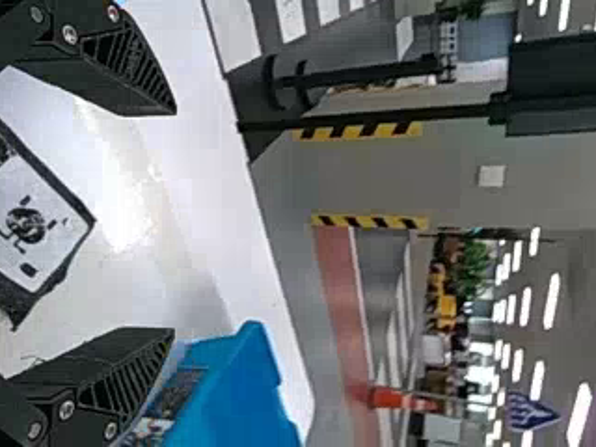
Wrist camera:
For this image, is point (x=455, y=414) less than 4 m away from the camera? No
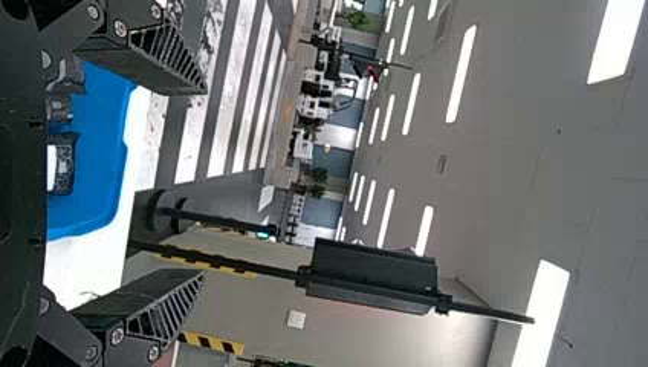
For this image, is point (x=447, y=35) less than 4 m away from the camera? No
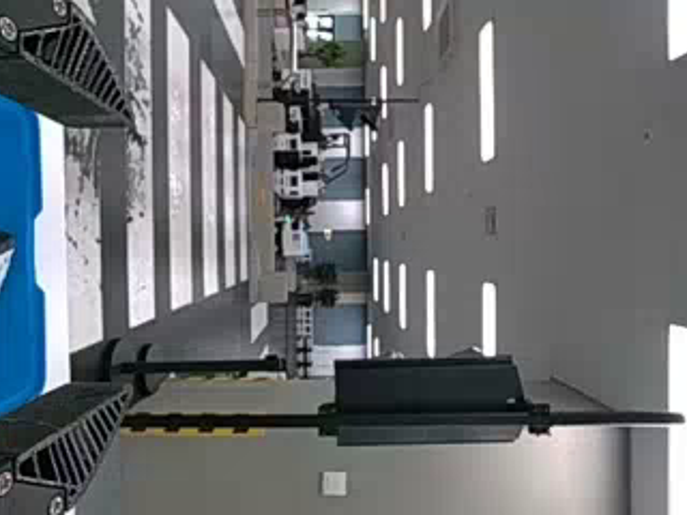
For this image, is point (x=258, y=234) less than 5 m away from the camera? No
